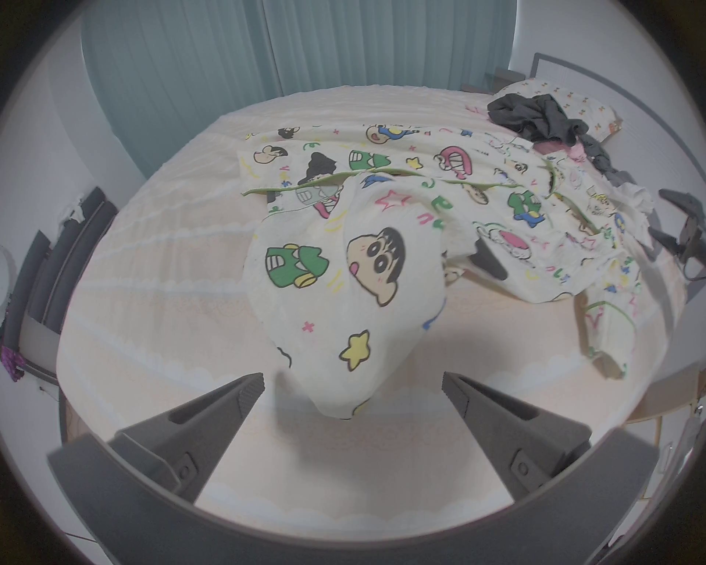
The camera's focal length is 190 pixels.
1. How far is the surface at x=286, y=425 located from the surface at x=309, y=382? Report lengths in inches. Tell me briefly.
Estimated: 1.2 in.
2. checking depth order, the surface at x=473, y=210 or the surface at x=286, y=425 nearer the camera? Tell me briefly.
The surface at x=286, y=425, I think.
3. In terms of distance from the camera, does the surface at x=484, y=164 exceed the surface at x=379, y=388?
yes
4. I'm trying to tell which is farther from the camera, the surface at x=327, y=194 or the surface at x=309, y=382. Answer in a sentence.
The surface at x=327, y=194 is further away.
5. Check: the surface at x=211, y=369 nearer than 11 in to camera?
yes
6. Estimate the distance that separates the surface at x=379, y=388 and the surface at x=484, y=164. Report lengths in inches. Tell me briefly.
Close to 10.5 in.
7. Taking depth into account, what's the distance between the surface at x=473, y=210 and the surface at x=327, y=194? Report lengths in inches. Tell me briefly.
Roughly 5.9 in.
